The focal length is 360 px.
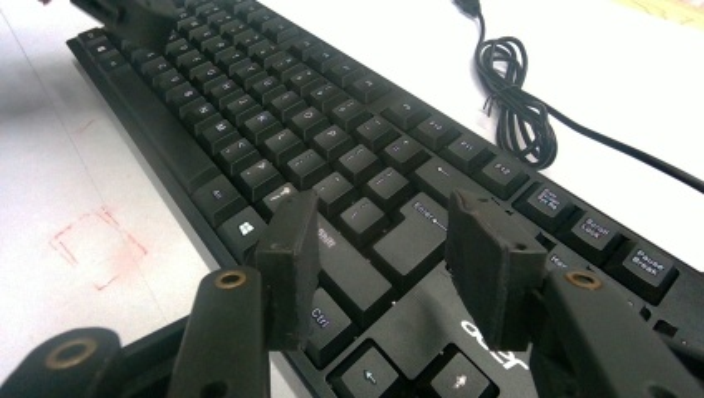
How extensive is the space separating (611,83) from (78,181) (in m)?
0.32

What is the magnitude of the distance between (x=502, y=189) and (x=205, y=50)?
0.20 m

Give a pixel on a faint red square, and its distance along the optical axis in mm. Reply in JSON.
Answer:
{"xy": [95, 244], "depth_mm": 163}

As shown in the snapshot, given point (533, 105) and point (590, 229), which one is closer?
point (590, 229)

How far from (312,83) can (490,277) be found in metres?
0.16

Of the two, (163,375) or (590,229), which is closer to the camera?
(163,375)

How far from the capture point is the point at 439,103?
0.719 ft

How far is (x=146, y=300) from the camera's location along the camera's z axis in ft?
0.48

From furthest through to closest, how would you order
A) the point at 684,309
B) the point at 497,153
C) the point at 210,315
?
the point at 497,153, the point at 684,309, the point at 210,315

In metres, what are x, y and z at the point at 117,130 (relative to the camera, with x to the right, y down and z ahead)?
(-0.138, -0.041, 0.212)

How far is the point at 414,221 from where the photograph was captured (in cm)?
14.2

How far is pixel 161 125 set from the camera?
18.6 centimetres

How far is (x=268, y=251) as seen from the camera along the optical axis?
0.07 meters

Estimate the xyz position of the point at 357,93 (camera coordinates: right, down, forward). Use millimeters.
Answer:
(4, -58, 196)

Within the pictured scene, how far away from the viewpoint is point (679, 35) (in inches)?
10.52

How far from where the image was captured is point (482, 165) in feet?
0.53

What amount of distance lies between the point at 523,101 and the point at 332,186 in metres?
0.12

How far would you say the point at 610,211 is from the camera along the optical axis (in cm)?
16.9
